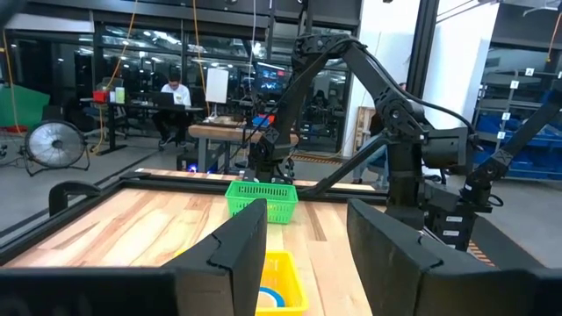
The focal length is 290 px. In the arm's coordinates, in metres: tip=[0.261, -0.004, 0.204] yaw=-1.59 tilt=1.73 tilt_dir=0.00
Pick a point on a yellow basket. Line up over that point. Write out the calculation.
Yellow basket: at (279, 276)
Where the gripper would land: below the image
Error right in the image: about 0.000 m
Error up in the image: about 0.250 m
Image right, in the arm's axes = (cos(yaw), sin(yaw)) = (cos(-1.59), sin(-1.59)) = (-0.019, -1.000)
Image up, in the arm's axes = (-sin(yaw), cos(yaw)) = (1.000, -0.019)
Move = error right * image right + error up * image up = 0.000 * (-0.019, -1.000) + 0.250 * (1.000, -0.019) = (0.250, -0.005) m
Target = tip + move = (0.261, -0.004) + (0.250, -0.005) = (0.511, -0.009) m
Distance to move = sqrt(0.250^2 + (-0.005)^2) = 0.250 m
Already lined up (within 0.02 m)? 0.250 >= 0.02, so no
